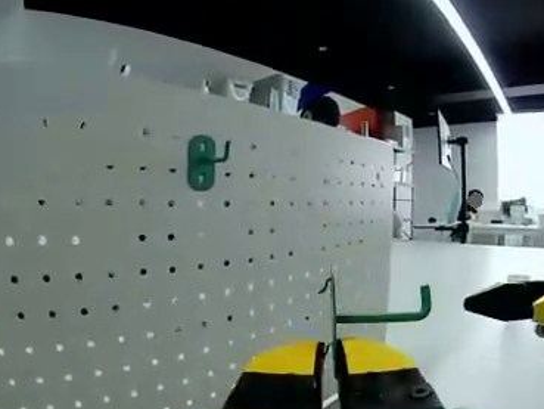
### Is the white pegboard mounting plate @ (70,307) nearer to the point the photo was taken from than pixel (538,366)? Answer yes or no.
Yes.

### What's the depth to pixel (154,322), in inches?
~8.8 in.

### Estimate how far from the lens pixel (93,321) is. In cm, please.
~19.2 cm.

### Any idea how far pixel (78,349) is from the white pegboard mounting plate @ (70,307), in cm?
~3.3 cm.

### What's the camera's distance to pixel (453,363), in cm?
~42.3 cm.

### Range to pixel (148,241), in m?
~0.223 m.

